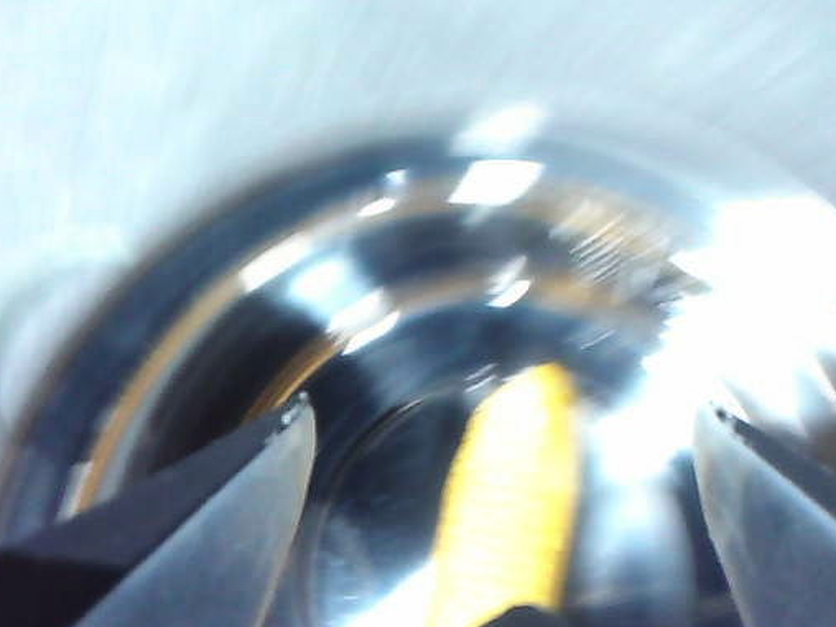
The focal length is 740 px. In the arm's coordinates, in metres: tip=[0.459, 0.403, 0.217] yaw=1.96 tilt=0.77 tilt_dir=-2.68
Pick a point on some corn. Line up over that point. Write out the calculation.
Corn: pixel (510, 512)
Where the gripper would land: (539, 519)
Offset right in the picture ≈ -0.010 m
Offset up in the picture ≈ 0.002 m
Picture right, in the arm's axes = (cos(yaw), sin(yaw)) = (cos(1.96), sin(1.96)) = (-0.379, 0.925)
Picture up, in the arm's axes = (-sin(yaw), cos(yaw)) = (-0.925, -0.379)
Move = offset right · picture right + offset up · picture up = -0.010 · (-0.379, 0.925) + 0.002 · (-0.925, -0.379) = (0.002, -0.010) m
Target = tip + move = (0.459, 0.403) + (0.002, -0.010) = (0.461, 0.393) m
Distance to move = √(0.002² + (-0.010)²) = 0.010 m
Lined up already (within 0.02 m)? 0.010 < 0.02, so yes
